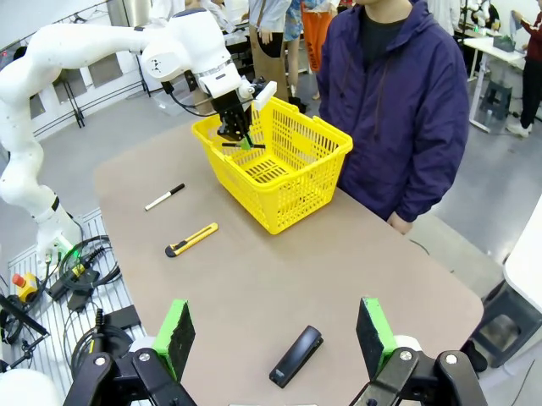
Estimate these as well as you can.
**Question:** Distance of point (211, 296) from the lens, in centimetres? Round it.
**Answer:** Roughly 62 centimetres

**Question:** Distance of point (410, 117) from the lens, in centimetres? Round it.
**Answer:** Roughly 62 centimetres

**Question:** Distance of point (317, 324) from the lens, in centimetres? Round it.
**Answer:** Roughly 56 centimetres

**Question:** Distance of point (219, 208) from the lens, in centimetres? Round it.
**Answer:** Roughly 81 centimetres

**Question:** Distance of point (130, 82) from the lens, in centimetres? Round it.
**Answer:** Roughly 385 centimetres

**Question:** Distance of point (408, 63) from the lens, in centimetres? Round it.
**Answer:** Roughly 56 centimetres

